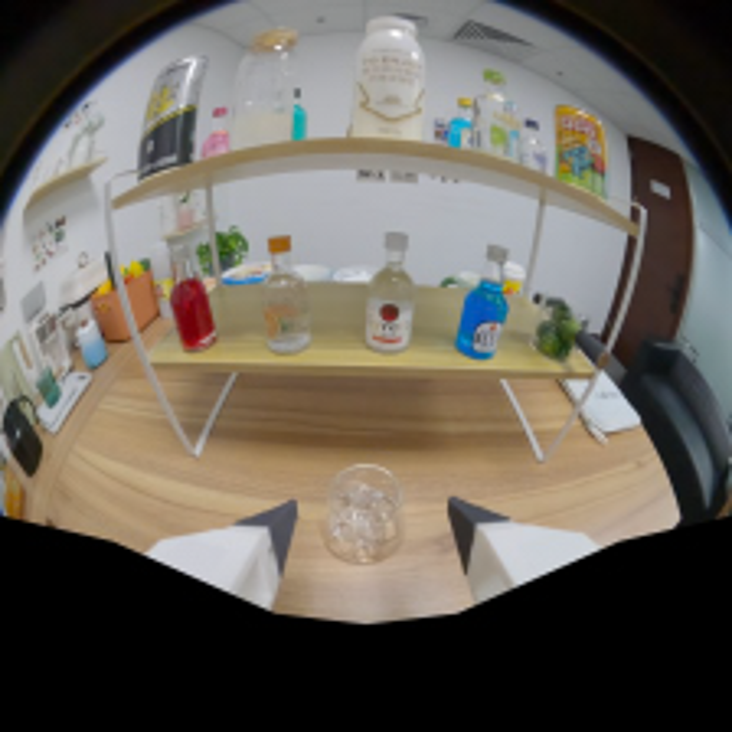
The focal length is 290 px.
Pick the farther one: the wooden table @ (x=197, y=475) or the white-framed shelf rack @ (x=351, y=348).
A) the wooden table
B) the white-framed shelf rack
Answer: A
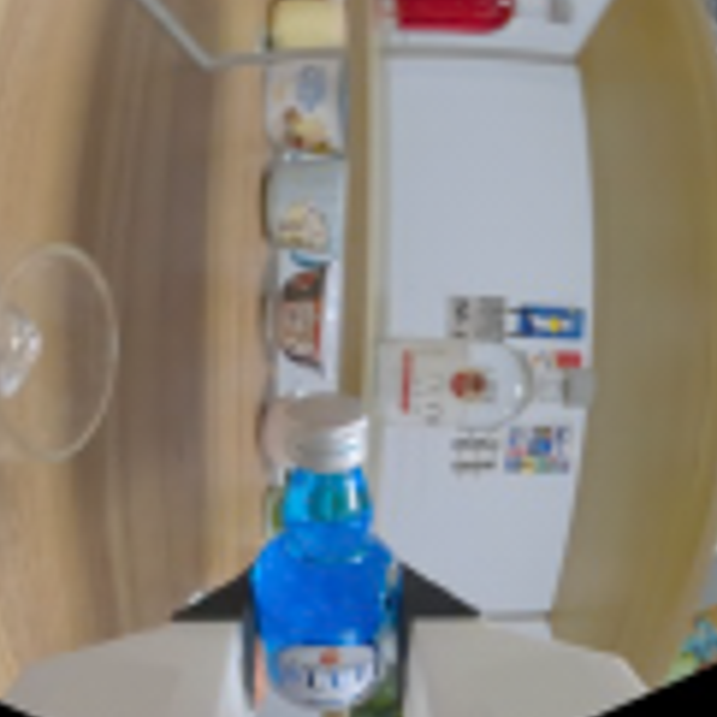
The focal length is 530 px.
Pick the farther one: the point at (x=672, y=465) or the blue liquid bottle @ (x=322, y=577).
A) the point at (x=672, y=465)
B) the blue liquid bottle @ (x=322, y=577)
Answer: A
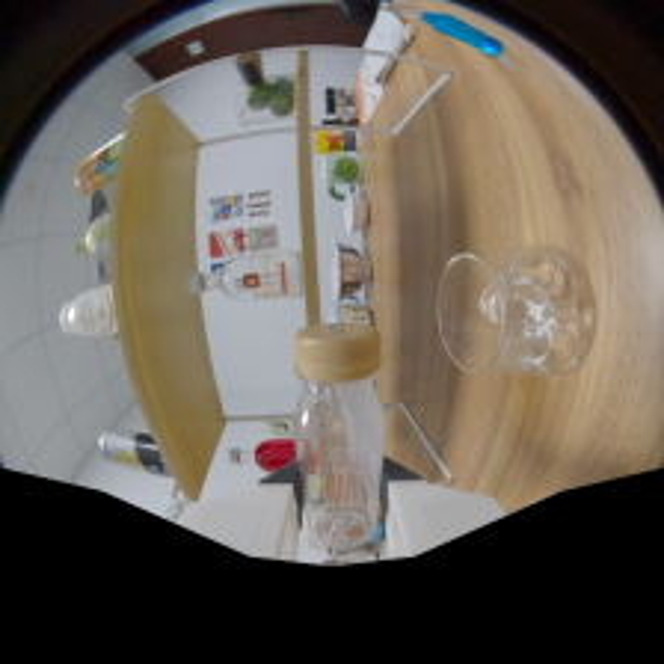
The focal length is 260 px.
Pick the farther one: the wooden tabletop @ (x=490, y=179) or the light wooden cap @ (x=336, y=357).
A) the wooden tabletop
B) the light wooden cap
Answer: A
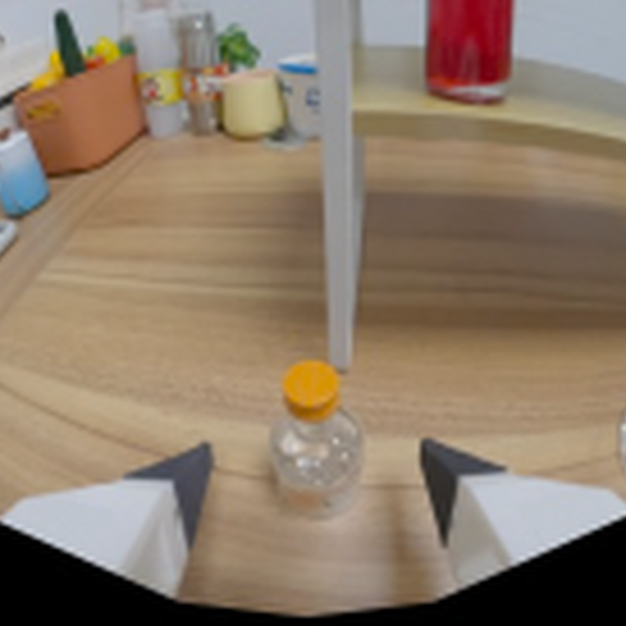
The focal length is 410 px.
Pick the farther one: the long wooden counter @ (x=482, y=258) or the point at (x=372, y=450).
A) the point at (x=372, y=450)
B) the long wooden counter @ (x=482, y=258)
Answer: B
